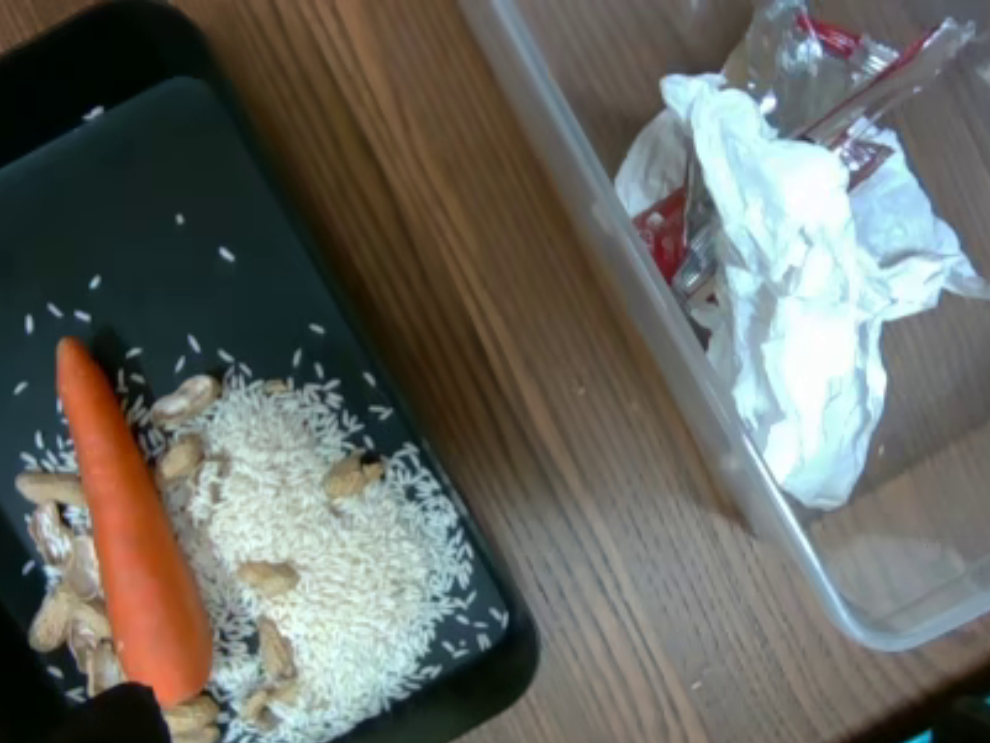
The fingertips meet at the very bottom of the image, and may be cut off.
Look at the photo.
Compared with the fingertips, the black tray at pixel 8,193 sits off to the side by 19.8 centimetres left.
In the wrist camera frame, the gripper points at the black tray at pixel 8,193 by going up.
